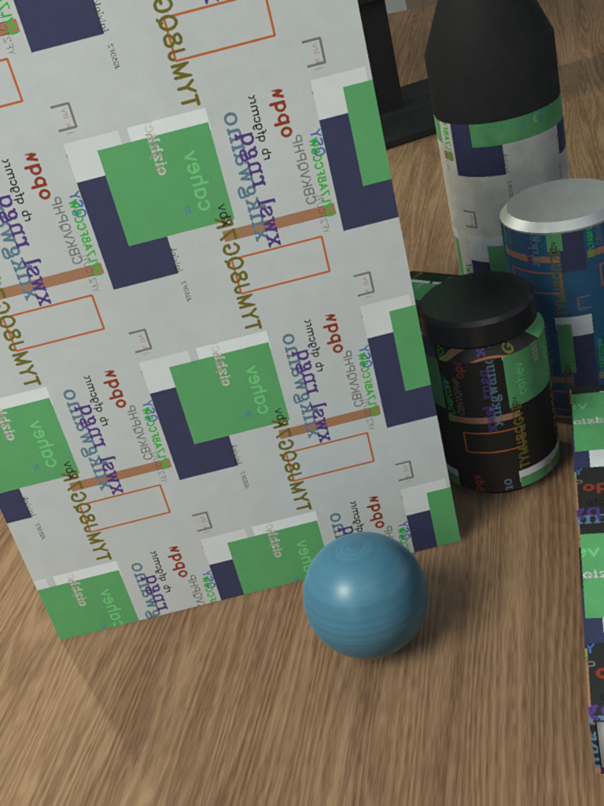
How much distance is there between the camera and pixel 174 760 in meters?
0.464

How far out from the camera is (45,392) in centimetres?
47.9

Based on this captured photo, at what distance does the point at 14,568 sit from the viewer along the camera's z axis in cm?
61.3

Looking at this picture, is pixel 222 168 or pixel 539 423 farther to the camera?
pixel 539 423

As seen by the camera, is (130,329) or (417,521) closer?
(130,329)

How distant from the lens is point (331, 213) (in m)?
0.453

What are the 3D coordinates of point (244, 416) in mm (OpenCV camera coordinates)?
(-26, 6, 496)

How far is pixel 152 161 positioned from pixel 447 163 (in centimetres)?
27.2

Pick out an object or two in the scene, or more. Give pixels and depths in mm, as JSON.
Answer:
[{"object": "jar", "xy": [490, 380], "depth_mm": 529}]

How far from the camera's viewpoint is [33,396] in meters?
0.480

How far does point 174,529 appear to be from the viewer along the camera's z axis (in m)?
0.523

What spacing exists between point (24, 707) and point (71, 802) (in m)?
0.071

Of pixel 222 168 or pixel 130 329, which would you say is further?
pixel 130 329

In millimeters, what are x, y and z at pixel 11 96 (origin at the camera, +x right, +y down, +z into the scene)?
(-112, -118, 416)

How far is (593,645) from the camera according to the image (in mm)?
426

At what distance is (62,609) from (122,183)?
0.223 m

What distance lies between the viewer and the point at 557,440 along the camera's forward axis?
573mm

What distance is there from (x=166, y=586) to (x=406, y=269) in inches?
7.89
